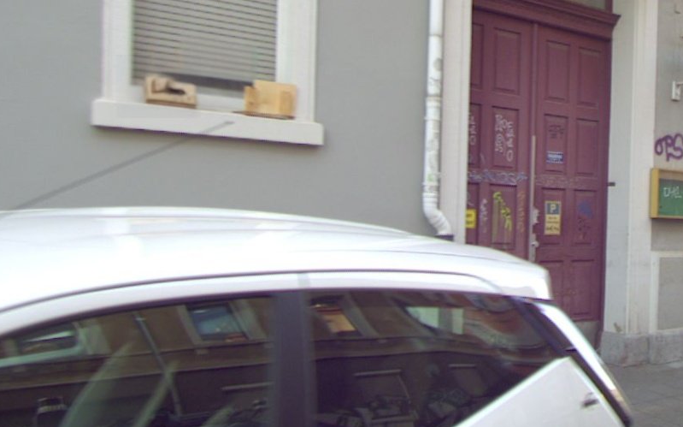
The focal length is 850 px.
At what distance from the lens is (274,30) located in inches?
231

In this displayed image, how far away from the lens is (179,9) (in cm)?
549

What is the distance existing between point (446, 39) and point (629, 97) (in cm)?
231

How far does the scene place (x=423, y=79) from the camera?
6.30 meters

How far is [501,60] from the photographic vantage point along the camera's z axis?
7149mm

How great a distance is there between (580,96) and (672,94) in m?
0.98

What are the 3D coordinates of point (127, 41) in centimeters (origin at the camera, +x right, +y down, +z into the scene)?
(-123, -97, 522)

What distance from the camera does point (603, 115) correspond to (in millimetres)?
7864

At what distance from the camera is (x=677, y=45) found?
7.92 m

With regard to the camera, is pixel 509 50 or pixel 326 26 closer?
pixel 326 26

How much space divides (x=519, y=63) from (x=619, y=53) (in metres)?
1.20

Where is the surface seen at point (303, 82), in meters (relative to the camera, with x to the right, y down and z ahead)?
(-0.23, -0.84, 5.80)

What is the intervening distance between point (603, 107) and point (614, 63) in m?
0.40

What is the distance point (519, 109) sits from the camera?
7.27m

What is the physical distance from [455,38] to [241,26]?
169 cm

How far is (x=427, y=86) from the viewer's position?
6318 millimetres

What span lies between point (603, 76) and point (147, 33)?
4434 mm

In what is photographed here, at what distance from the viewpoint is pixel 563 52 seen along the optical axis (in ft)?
24.9

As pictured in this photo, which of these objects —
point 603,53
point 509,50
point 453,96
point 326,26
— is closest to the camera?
point 326,26

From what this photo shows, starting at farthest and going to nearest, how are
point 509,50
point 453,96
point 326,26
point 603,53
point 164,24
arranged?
point 603,53 > point 509,50 > point 453,96 > point 326,26 > point 164,24

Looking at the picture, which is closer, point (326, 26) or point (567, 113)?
point (326, 26)

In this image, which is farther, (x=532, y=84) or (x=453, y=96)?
(x=532, y=84)

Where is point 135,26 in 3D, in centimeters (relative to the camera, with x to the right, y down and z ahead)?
(-121, -108, 535)
